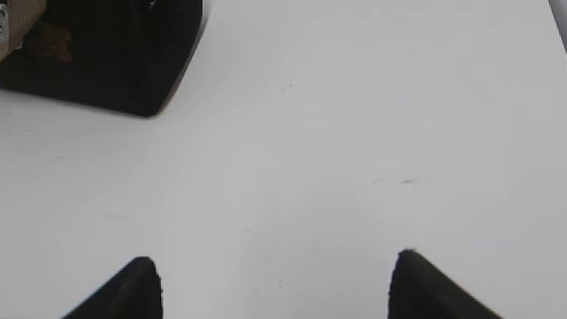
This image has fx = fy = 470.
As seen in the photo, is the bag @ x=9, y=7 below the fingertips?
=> no
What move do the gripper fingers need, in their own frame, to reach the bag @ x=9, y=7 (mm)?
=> left: 196, up: 54, forward: 287
